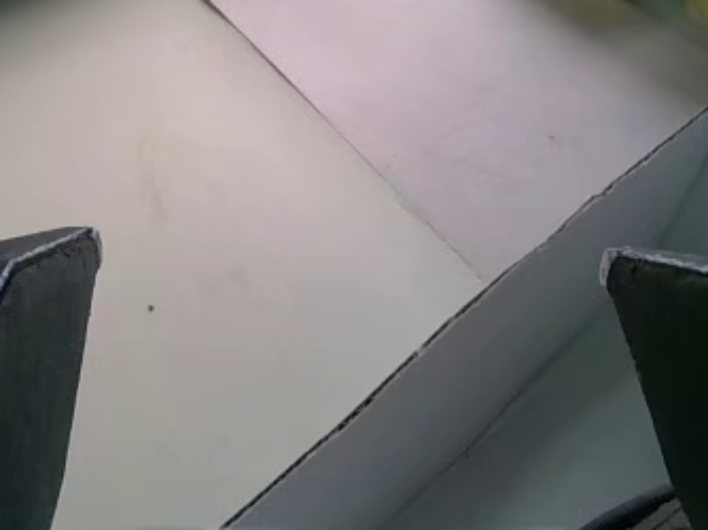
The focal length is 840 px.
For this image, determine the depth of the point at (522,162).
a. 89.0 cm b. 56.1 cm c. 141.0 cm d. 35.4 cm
d
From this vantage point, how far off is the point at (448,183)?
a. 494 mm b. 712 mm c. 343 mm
c
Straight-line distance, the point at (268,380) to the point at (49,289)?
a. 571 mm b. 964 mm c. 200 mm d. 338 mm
c
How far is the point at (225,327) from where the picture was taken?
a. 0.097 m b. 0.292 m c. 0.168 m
b
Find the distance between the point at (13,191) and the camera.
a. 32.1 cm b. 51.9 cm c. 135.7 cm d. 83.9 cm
a
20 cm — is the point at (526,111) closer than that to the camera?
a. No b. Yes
a
